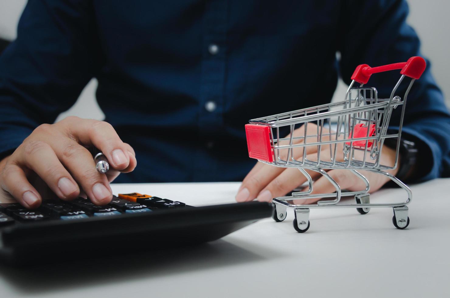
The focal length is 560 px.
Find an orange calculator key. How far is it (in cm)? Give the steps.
Pixel: (133, 196)
Endpoints: (118, 196), (151, 196)
Apparent size = 151 - 118 = 33 px
True size ~ 2.1 cm
Depth = focal length * true size / apparent size = 560 * 2.1 / 33 = 35.6 cm
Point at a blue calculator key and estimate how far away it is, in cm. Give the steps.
Pixel: (74, 217)
Endpoints: (59, 218), (88, 216)
Apparent size = sqrt((88 - 59)**2 + (218 - 216)**2) = 29 px
True size ~ 1.5 cm
Depth = focal length * true size / apparent size = 560 * 1.5 / 29 = 29.0 cm
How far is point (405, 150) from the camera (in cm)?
51.0
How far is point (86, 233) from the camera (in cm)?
25.1
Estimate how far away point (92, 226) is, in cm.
25.2
